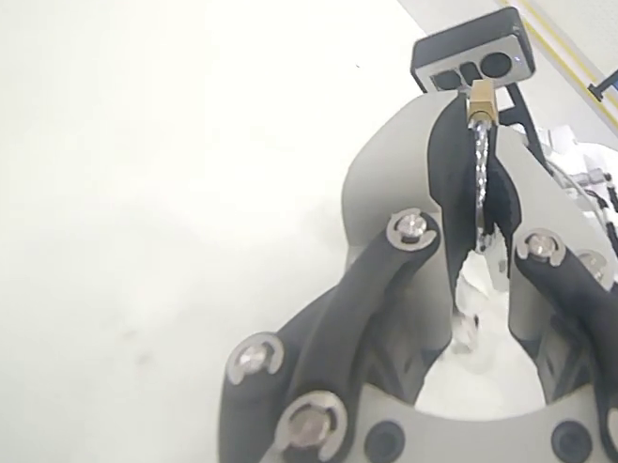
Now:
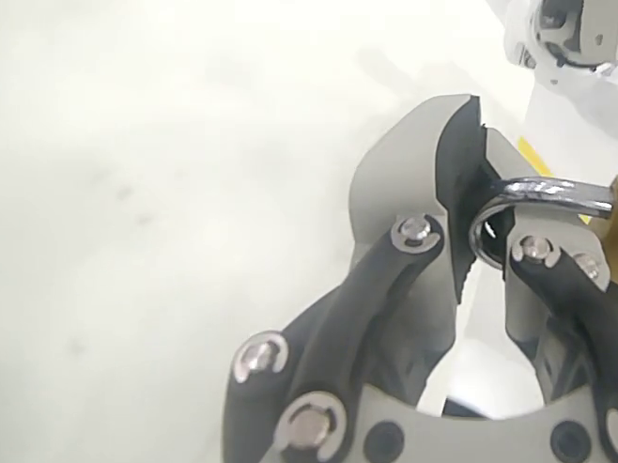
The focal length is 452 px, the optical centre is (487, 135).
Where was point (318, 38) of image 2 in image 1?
[332, 189]
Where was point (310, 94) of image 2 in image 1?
[316, 242]
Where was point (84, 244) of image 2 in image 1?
[82, 381]
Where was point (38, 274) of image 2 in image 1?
[38, 405]
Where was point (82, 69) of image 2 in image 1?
[114, 228]
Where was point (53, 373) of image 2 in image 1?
out of view
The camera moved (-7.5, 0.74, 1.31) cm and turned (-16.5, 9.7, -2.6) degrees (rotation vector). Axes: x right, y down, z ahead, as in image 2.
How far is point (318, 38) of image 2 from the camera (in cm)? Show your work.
Match in image 1: (332, 189)
Lens distortion: small
With the camera's turn undone = (332, 189) rotated by (16.5, -9.7, 2.6) degrees = (238, 47)
Disparity in x = 238 - 318 = -80 px
Pixels from centre = 238 - 487 = -249 px
Depth = (focal length * move right - pixels from centre * move ahead) / disparity = (452 * (-7.5) - (-249) * 1.31) / (-80) = (-3390 - (-326.19)) / (-80) = -3063.81 / (-80) = 38.3 cm
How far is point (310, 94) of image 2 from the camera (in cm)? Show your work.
Match in image 1: (316, 242)
Lens distortion: small
With the camera's turn undone = (316, 242) rotated by (16.5, -9.7, 2.6) degrees = (225, 103)
Disparity in x = 225 - 310 = -85 px
Pixels from centre = 225 - 487 = -262 px
Depth = (focal length * move right - pixels from centre * move ahead) / disparity = (452 * (-7.5) - (-262) * 1.31) / (-85) = (-3390 - (-343.22)) / (-85) = -3046.78 / (-85) = 35.8 cm
